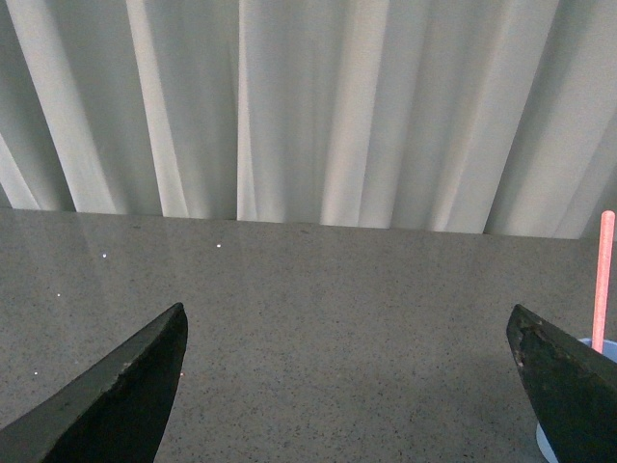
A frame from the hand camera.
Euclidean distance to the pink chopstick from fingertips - 29.1 cm
